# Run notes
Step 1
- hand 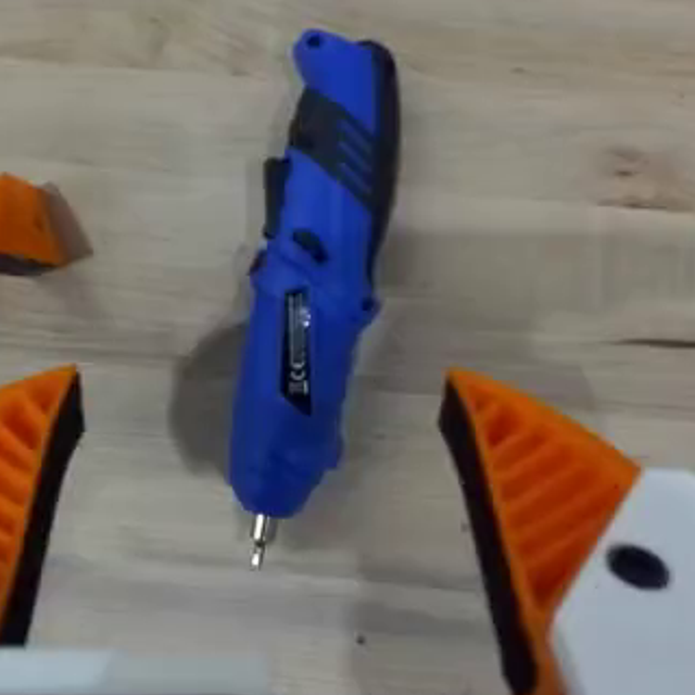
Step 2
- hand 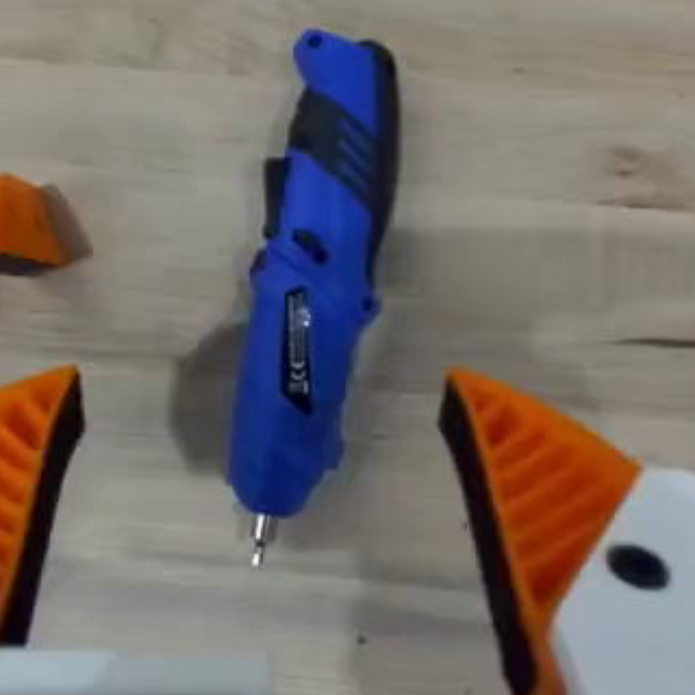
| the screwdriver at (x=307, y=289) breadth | 5.4 cm |
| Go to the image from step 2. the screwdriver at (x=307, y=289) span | 20.1 cm |
